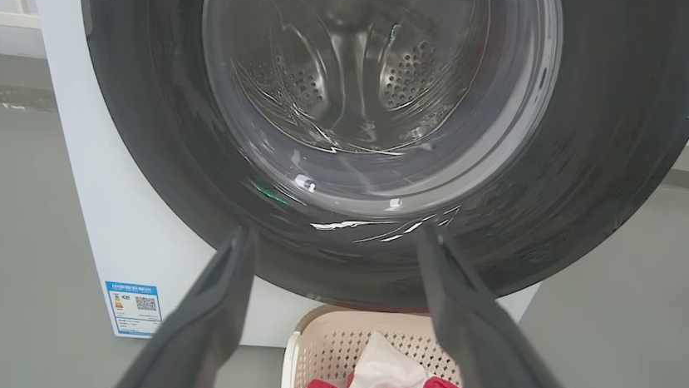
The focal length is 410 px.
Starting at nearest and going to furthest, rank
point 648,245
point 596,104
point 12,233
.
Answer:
point 596,104
point 12,233
point 648,245

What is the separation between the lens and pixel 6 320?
1.792 feet

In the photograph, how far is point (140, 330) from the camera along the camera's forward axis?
0.567 m

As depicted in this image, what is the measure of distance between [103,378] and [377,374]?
36.4 centimetres

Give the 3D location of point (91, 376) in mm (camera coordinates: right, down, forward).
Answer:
(-336, 242, 514)

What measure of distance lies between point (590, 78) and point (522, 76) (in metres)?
0.061

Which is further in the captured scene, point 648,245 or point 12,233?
point 648,245

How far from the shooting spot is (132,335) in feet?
1.878

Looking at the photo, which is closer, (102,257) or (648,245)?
(102,257)

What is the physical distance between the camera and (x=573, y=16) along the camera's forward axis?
367 mm

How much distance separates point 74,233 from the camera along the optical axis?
2.292 ft

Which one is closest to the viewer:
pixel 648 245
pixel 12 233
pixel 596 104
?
pixel 596 104

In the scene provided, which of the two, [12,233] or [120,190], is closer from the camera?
[120,190]

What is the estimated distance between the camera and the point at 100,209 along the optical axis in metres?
0.461

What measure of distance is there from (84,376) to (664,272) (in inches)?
50.42

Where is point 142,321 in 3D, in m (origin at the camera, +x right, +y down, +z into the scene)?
(-0.286, 0.182, 0.559)

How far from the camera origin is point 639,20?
339 mm

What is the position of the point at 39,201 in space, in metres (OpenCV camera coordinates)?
(-0.580, 0.013, 0.741)

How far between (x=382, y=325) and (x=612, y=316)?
23.61 inches

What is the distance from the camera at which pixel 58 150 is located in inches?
34.39

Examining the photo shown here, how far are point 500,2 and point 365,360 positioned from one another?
0.451 meters

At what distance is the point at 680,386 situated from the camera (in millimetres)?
728

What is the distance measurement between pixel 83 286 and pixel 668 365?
1077mm
